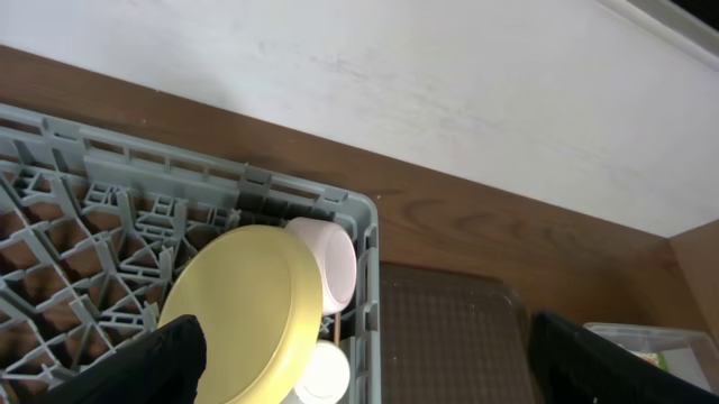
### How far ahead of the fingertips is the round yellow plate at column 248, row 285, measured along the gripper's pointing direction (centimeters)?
18.4 cm

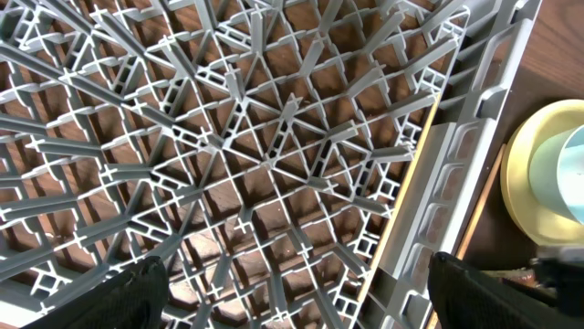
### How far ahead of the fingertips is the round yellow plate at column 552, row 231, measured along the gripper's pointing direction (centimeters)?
21.1 cm

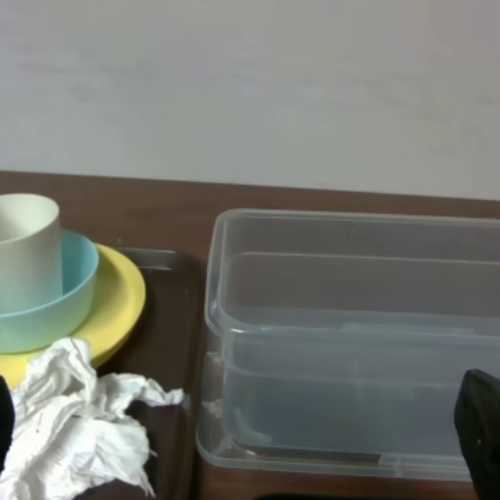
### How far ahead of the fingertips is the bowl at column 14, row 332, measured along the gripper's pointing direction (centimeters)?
17.6 cm

